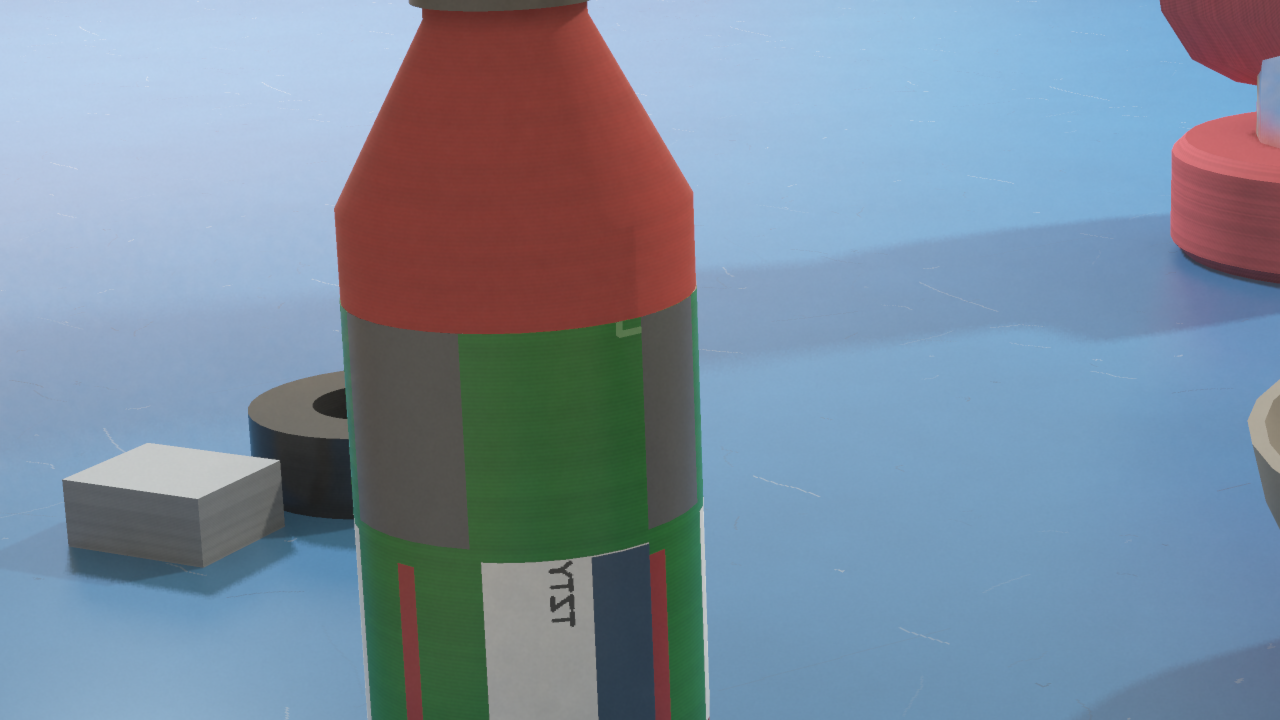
Let me know the length of the block. Roughly is fine. 5cm
How far back from the lens is the block? Roughly is fine. 57cm
